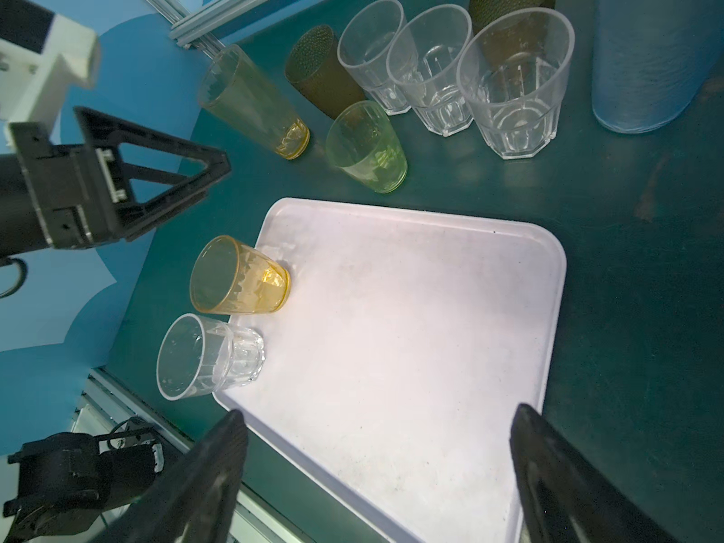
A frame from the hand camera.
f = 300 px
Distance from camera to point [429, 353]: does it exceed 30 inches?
No
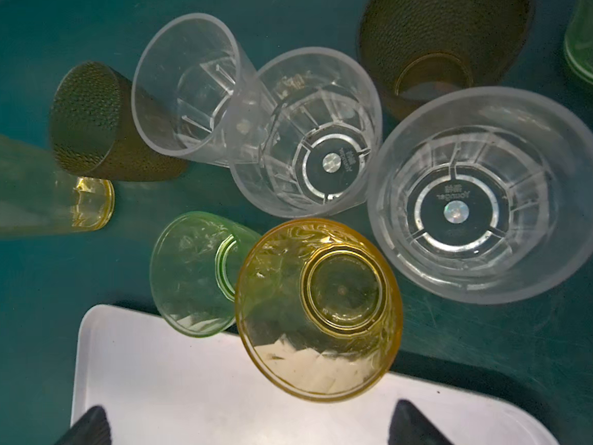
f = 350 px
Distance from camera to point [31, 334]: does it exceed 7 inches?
Yes
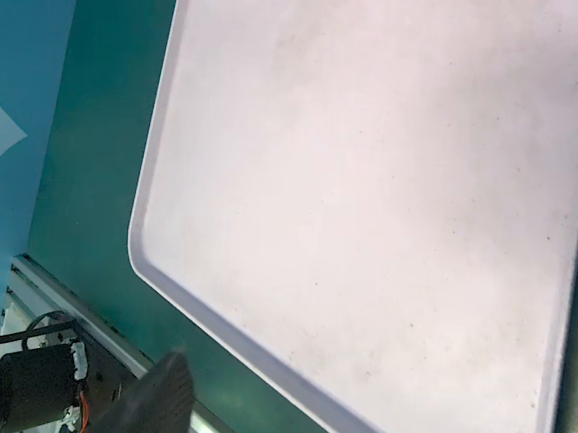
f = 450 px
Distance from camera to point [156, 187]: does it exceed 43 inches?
No
